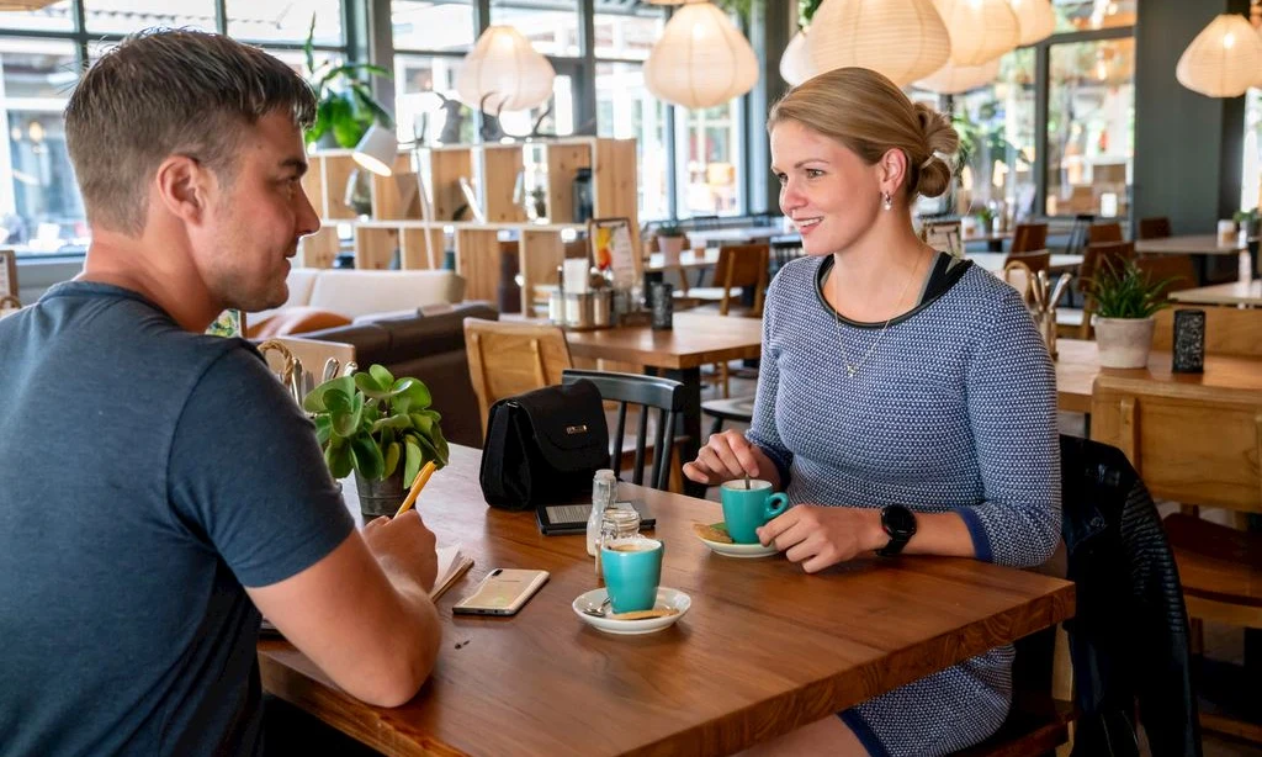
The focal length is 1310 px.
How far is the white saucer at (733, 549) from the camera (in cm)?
170.8
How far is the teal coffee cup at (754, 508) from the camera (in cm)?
172.1
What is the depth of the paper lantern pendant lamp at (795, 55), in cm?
691.4
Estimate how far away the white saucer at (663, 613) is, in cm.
148.7
